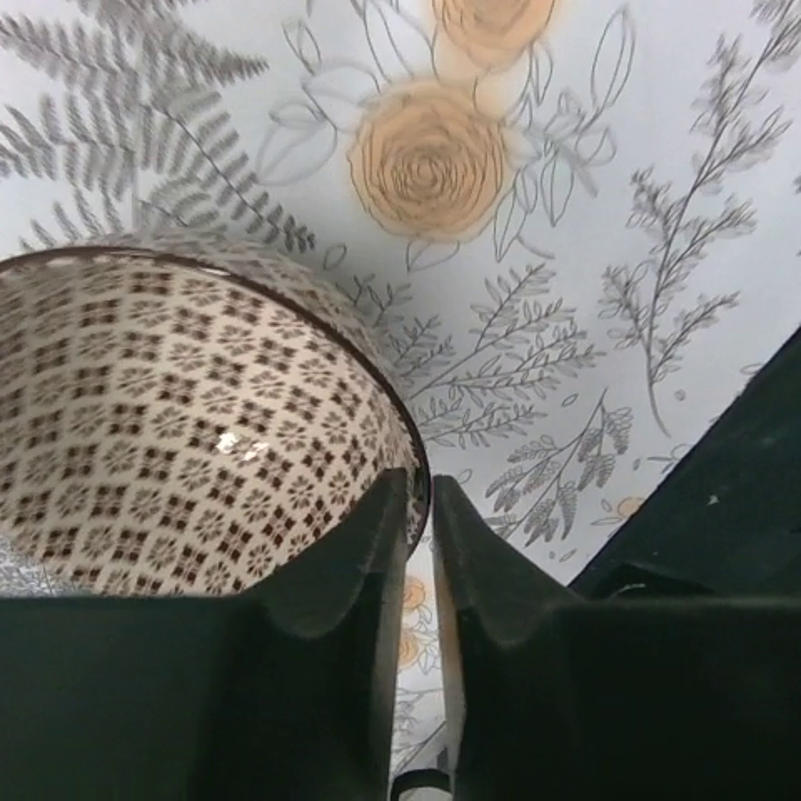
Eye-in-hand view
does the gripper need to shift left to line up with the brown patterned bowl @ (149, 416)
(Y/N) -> Y
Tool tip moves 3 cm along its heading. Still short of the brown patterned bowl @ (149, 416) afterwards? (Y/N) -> Y
